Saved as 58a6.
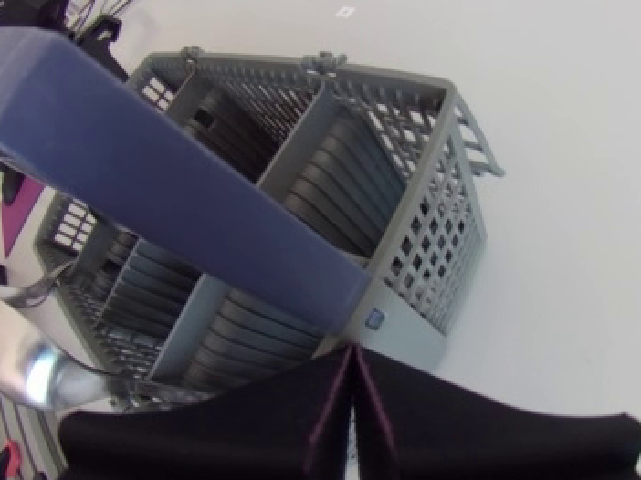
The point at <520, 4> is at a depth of 268 mm.
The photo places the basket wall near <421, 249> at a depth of 134 mm.
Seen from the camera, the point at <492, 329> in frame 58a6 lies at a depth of 194 mm.
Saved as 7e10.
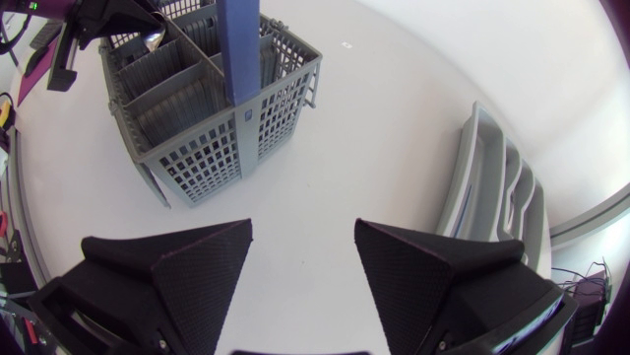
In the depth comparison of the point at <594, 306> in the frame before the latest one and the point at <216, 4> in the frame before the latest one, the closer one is the point at <594, 306> in the frame before the latest one.
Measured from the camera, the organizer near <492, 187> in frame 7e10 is 260 mm away.
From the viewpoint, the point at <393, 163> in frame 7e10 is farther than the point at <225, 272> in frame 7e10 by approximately 201 mm.
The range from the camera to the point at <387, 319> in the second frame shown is 71 mm.
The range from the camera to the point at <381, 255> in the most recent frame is 82 mm.
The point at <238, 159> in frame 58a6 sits 233 mm from the camera.
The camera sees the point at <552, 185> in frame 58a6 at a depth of 206 mm.
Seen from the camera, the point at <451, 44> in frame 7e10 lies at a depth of 448 mm.
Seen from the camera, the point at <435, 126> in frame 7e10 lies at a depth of 332 mm.
